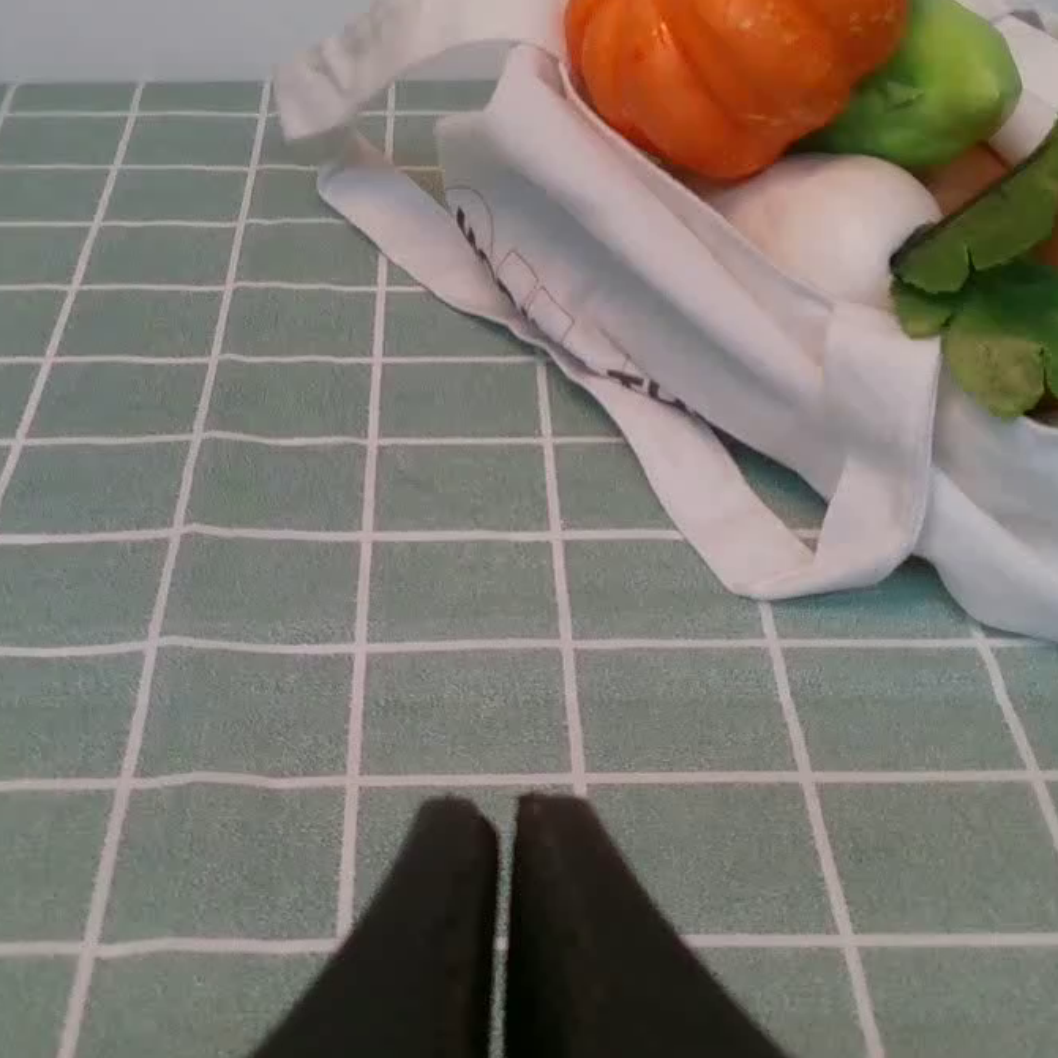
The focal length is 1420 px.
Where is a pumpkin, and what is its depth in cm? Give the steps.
Location: (727, 51)
Edges: (574, 71), (872, 71)
Size in pixels = 872 - 574 = 298 px
Actual size ≈ 6.9 cm
Depth = focal length · actual size / size in pixels = 1420 · 6.9 / 298 = 32.9 cm
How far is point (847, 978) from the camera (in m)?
0.266
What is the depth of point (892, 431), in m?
0.306
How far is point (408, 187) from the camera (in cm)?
46.8
